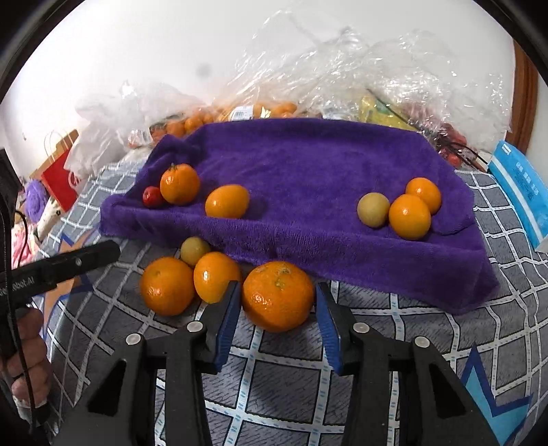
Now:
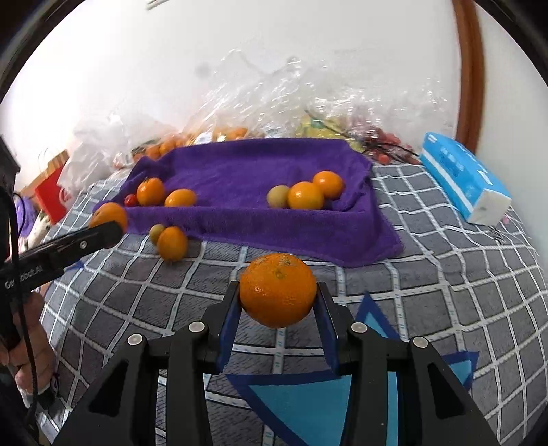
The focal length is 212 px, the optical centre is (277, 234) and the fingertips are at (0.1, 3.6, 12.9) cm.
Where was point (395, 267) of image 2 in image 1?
[496, 314]
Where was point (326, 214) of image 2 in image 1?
[452, 252]
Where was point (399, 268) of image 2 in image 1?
[500, 316]
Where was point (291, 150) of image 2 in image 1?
[359, 137]
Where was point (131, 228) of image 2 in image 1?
[154, 237]
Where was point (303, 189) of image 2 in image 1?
[409, 204]
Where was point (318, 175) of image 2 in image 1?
[413, 182]
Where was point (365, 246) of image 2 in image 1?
[473, 288]
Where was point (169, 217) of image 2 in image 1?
[212, 229]
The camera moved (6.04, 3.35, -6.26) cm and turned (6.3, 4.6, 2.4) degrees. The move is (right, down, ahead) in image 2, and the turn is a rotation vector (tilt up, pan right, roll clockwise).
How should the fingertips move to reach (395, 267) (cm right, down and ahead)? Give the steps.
Match in image 1: (496, 314)
Lens distortion: too large to triangulate
Estimated depth ≈ 14.9 cm
Right of the camera ≈ 9.3 cm
Down from the camera ≈ 2.7 cm
Offset = (right, down, depth) − fingertips = (9.3, 2.7, 14.9) − (0.1, 3.6, 12.9) = (9.2, -0.9, 2.0) cm
Between the fingers? no
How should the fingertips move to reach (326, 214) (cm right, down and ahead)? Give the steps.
Match in image 1: (452, 252)
Lens distortion: too large to triangulate
Estimated depth ≈ 16.5 cm
Right of the camera = (x − centre x) × depth / focal length = (326 − 277) × 16.5 / 212 = 3.8 cm
Down from the camera = (y − centre y) × depth / focal length = (214 − 234) × 16.5 / 212 = -1.6 cm
Offset = (right, down, depth) − fingertips = (3.8, -1.6, 16.5) − (0.1, 3.6, 12.9) = (3.7, -5.2, 3.6) cm
Between the fingers? no
